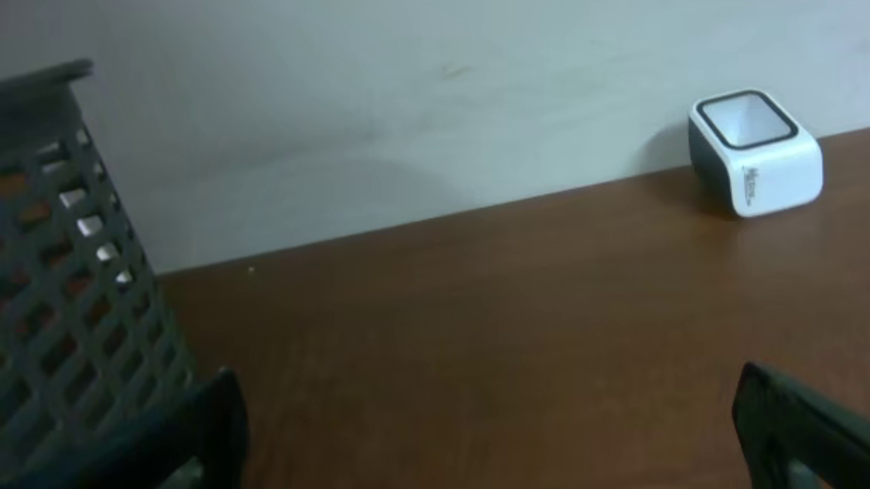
* **left or right from the fingertips to the grey slotted basket at [97, 362]:** left
* **end effector approach distance the grey slotted basket at [97, 362]:** 162 mm
